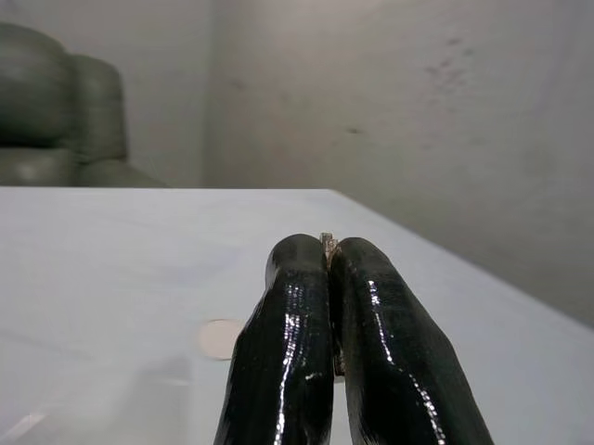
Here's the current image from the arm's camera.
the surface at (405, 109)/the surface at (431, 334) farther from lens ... The surface at (405, 109)
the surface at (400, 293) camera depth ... 7.0cm
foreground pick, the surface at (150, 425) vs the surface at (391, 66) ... The surface at (150, 425)
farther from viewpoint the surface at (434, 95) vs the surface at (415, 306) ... The surface at (434, 95)
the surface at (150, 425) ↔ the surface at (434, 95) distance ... 77.1cm
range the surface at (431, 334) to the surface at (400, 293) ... 0.9cm
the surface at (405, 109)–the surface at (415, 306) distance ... 80.9cm
